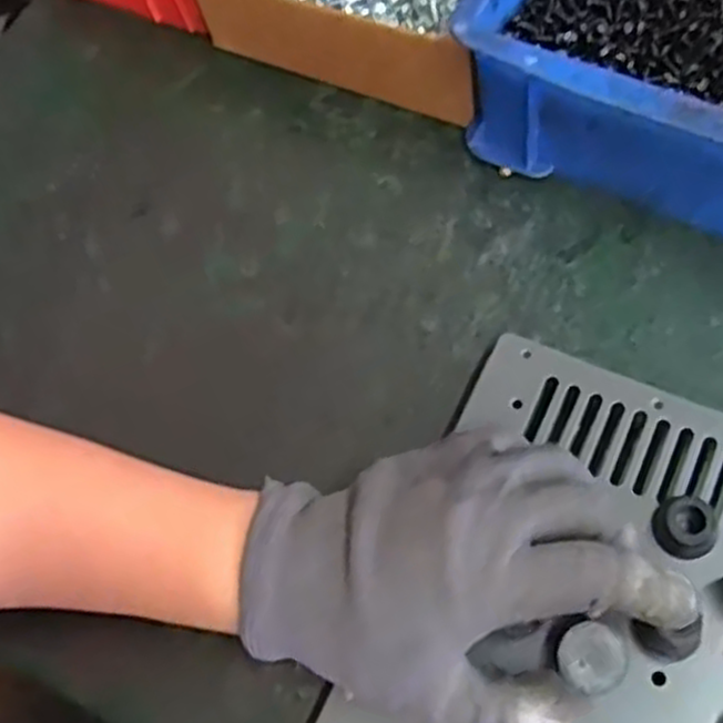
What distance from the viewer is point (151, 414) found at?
0.40 metres

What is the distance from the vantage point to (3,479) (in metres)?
0.31

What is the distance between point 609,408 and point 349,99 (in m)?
0.22

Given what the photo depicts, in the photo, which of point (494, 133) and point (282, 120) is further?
point (282, 120)

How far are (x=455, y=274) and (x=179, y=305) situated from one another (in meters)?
0.13

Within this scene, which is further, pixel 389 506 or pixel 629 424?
pixel 629 424

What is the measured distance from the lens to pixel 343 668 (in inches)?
11.48

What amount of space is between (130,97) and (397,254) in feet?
0.60

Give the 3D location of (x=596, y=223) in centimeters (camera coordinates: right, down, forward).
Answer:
(11.4, -6.7, 40.4)

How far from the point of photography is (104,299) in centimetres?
42.7

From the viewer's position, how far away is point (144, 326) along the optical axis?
0.42 metres

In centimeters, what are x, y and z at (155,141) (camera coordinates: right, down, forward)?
(-10.7, -11.6, 46.6)

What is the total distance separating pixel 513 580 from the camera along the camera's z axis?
270 mm

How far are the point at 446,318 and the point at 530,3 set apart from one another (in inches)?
5.94

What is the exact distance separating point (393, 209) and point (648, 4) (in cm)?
15.7

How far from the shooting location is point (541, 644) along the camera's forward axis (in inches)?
12.00

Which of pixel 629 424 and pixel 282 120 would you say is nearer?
pixel 629 424

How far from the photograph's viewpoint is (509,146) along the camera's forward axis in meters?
0.41

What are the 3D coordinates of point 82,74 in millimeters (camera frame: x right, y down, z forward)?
(-152, -158, 491)

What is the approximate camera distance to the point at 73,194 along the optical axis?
45.5cm

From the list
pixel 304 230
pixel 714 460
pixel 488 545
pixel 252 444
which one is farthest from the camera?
pixel 304 230

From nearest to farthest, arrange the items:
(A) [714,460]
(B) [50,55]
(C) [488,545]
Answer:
(C) [488,545]
(A) [714,460]
(B) [50,55]

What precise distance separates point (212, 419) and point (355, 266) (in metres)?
0.10
